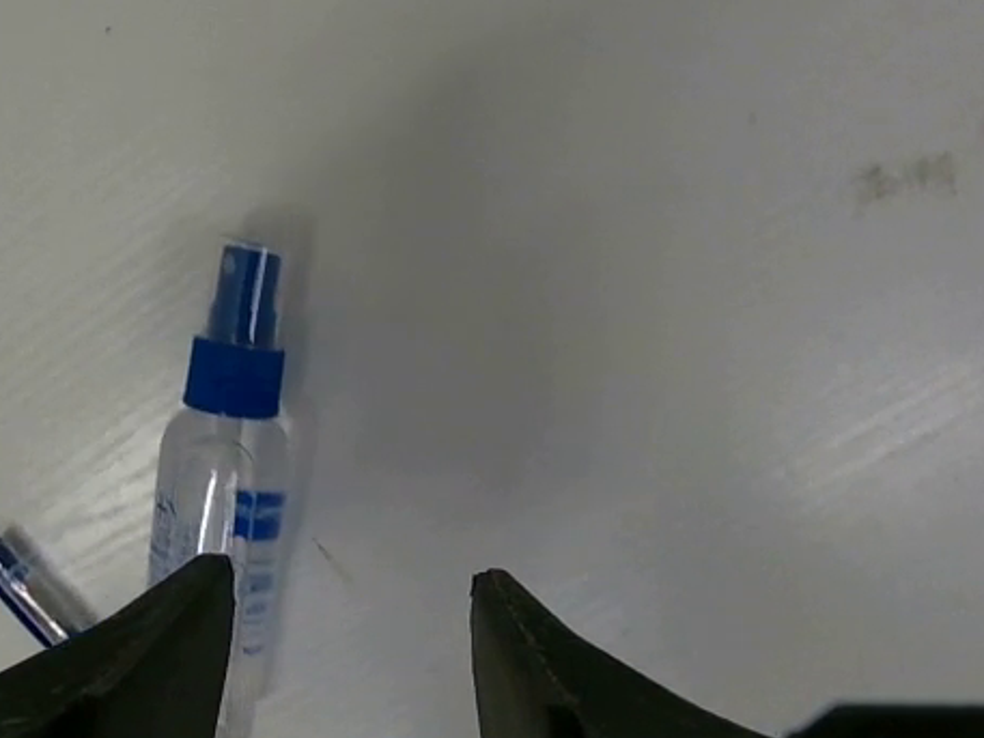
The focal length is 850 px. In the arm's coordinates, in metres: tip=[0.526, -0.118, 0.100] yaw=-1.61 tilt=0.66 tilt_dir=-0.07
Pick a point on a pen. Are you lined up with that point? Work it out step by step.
Pen: at (16, 569)
Where the gripper would land if lowered vertically: (353, 483)
Gap right in the image ~ -0.090 m
Gap up in the image ~ -0.024 m
Image right, in the arm's axes = (cos(yaw), sin(yaw)) = (cos(-1.61), sin(-1.61)) = (-0.039, -0.999)
Image up, in the arm's axes = (-sin(yaw), cos(yaw)) = (0.999, -0.039)
Move = gap right * image right + gap up * image up = -0.090 * (-0.039, -0.999) + (-0.024) * (0.999, -0.039) = (-0.020, 0.091) m
Goal = tip + move = (0.526, -0.118) + (-0.020, 0.091) = (0.506, -0.027) m
Length of the move = sqrt((-0.020)**2 + 0.091**2) = 0.093 m
Lined up (within 0.02 m)? 0.093 >= 0.02, so no
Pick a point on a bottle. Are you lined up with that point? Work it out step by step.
Bottle: at (225, 455)
Where the gripper would land if lowered vertically: (353, 483)
Gap right in the image ~ -0.033 m
Gap up in the image ~ 0.008 m
Image right, in the arm's axes = (cos(yaw), sin(yaw)) = (cos(-1.61), sin(-1.61)) = (-0.039, -0.999)
Image up, in the arm's axes = (-sin(yaw), cos(yaw)) = (0.999, -0.039)
Move = gap right * image right + gap up * image up = -0.033 * (-0.039, -0.999) + 0.008 * (0.999, -0.039) = (0.009, 0.033) m
Goal = tip + move = (0.526, -0.118) + (0.009, 0.033) = (0.535, -0.085) m
Length of the move = sqrt(0.009**2 + 0.033**2) = 0.034 m
Lined up (within 0.02 m)? 0.034 >= 0.02, so no
